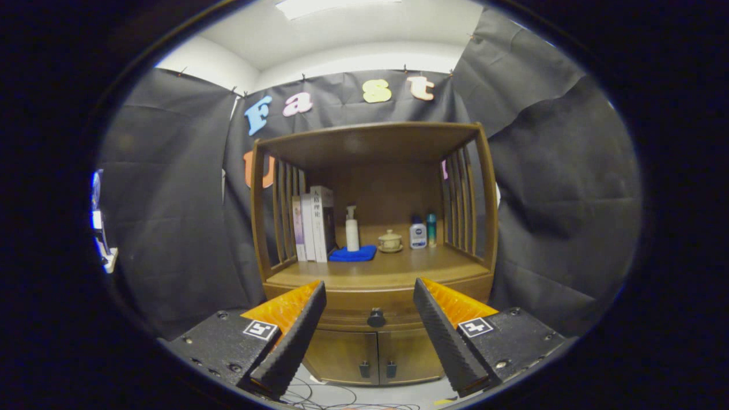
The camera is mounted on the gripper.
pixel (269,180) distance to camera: 952 mm
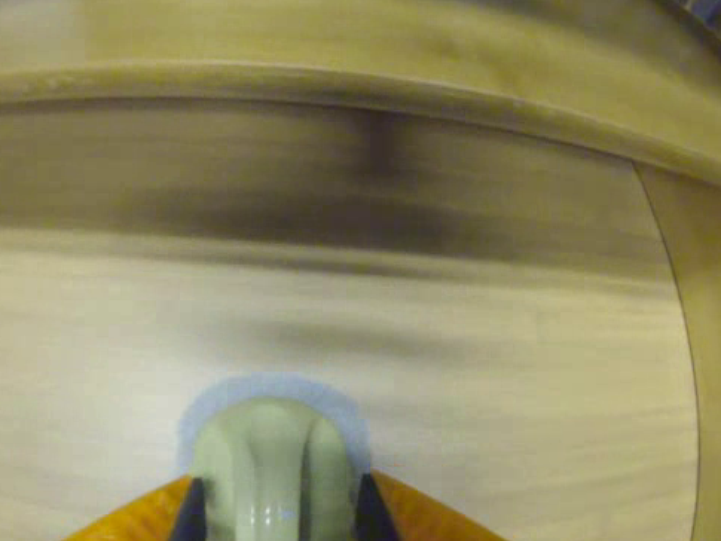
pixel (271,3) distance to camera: 129 mm
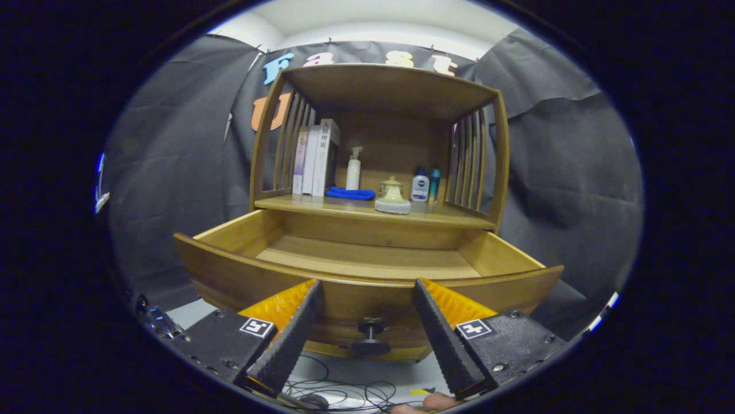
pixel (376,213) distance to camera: 358 mm
